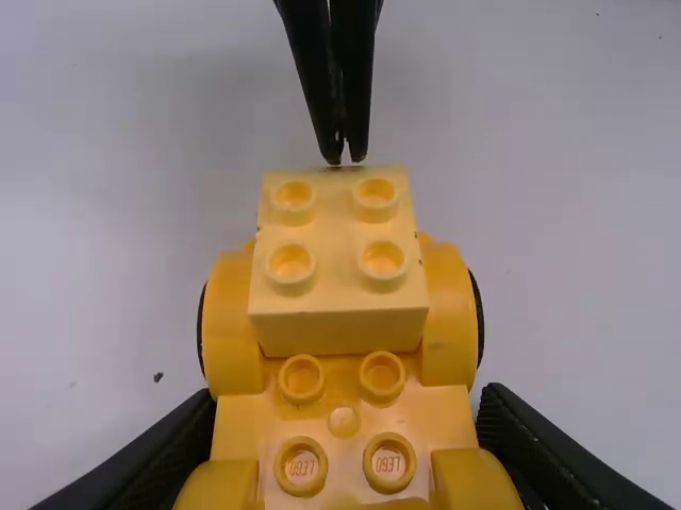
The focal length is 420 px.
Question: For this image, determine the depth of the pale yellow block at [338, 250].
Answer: 8.2 cm, roughly.

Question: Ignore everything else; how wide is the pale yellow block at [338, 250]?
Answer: Somewhere near 3.3 cm.

